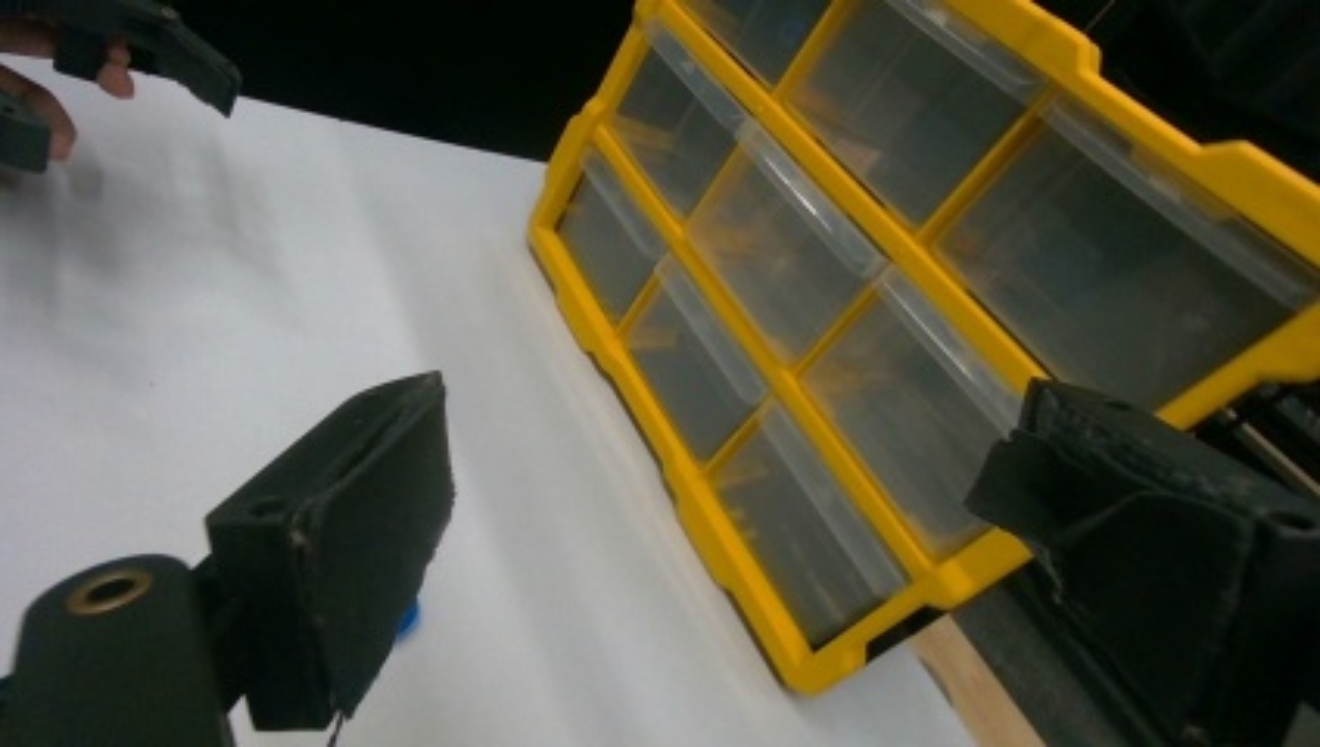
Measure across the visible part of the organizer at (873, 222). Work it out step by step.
Actual span ≈ 31.1 cm
Edge pixels: (629, 412), (1123, 98)
Apparent span = √((1123 − 629)² + (412 − 98)²) = 585 px
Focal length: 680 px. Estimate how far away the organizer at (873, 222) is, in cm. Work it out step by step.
Distance from the camera = focal length × actual span ÷ apparent span = 680 × 31.1 ÷ 585 = 36.2 cm
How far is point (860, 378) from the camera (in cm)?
34.2
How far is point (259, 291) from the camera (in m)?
0.381
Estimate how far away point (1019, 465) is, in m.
0.087
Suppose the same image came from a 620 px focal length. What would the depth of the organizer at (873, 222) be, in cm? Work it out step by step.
Distance from the camera = focal length × actual span ÷ apparent span = 620 × 31.1 ÷ 585 = 33.0 cm
